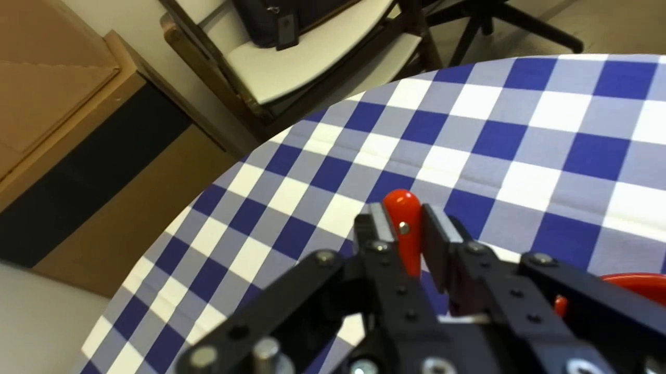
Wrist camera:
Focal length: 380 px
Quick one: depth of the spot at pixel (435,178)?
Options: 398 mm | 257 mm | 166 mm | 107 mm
398 mm
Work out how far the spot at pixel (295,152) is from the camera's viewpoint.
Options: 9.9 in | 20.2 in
20.2 in
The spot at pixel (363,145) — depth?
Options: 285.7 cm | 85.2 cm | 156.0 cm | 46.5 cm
46.5 cm
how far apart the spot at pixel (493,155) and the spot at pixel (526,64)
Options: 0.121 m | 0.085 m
0.121 m
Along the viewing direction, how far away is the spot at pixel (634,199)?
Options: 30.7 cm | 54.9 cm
30.7 cm
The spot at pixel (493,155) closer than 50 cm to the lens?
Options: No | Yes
Yes
